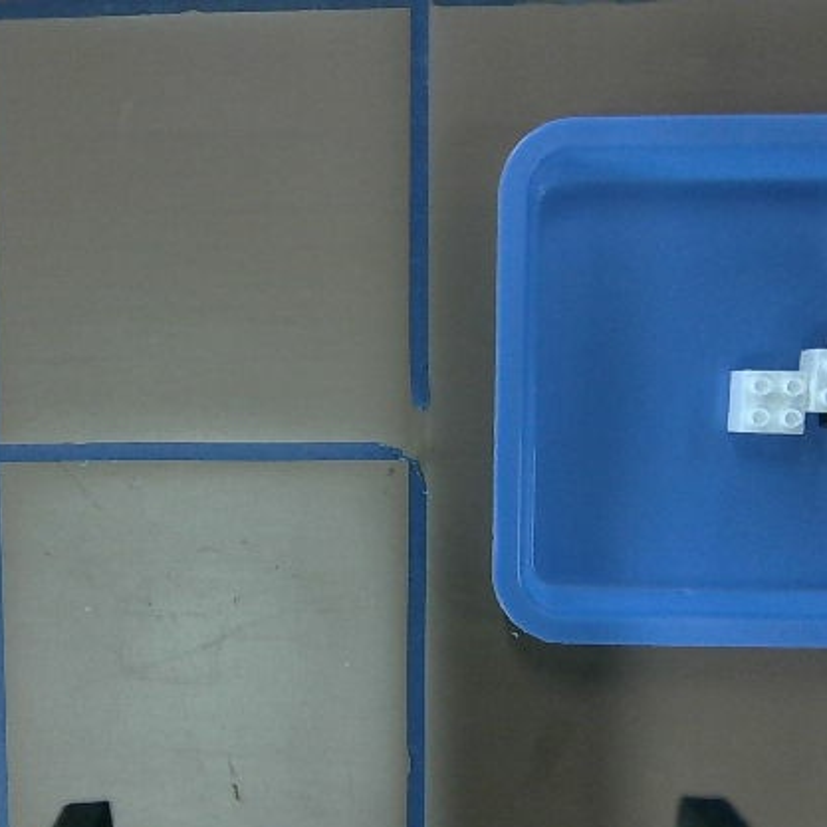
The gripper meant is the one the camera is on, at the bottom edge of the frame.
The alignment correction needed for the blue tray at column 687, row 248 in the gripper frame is 0.175 meters right and 0.142 meters up.
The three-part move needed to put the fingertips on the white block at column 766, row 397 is 0.210 meters right, 0.064 meters up and 0.324 meters forward.
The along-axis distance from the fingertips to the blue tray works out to 0.348 meters.
